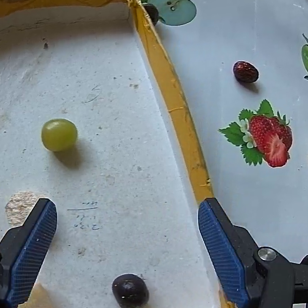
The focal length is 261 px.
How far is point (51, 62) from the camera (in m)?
0.221
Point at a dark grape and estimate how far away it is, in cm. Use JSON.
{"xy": [130, 292], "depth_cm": 14.6}
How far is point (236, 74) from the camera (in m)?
0.249
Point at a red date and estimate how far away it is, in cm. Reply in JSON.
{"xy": [245, 71], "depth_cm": 24.1}
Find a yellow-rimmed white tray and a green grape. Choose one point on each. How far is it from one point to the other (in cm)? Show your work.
Yellow-rimmed white tray: pixel (174, 94), depth ≈ 19.2 cm
Green grape: pixel (60, 135), depth ≈ 18.4 cm
Offset in the image plane ≈ 8.9 cm
Depth offset = 19.2 − 18.4 = 0.8 cm
Straight-line distance = √(offset in the image plane² + depth offset²) = √(8.9² + 0.8²) = 8.9 cm
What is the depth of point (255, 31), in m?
0.278
